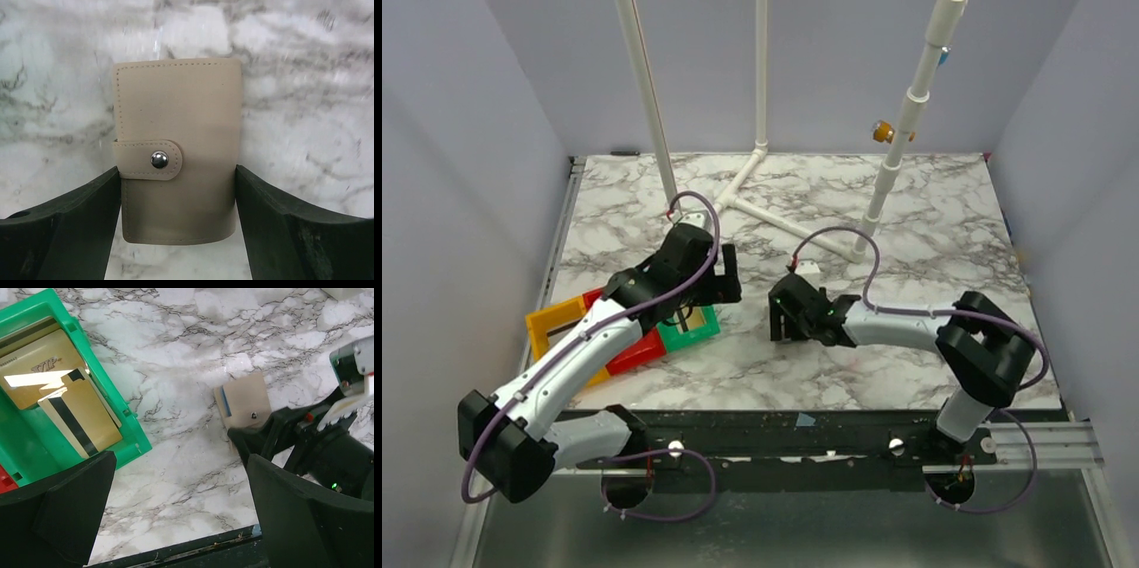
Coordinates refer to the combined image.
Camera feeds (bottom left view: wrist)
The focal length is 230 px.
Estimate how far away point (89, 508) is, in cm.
11.2
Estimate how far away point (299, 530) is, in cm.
7.8
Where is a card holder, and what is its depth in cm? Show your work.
Location: (248, 399)
Edges: (219, 411), (267, 396)
Size in pixels = sqrt((267 - 219)^2 + (411 - 396)^2) = 50 px
True size ≈ 7.3 cm
Distance = focal length * true size / size in pixels = 230 * 7.3 / 50 = 33.6 cm
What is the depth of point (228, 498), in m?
0.358
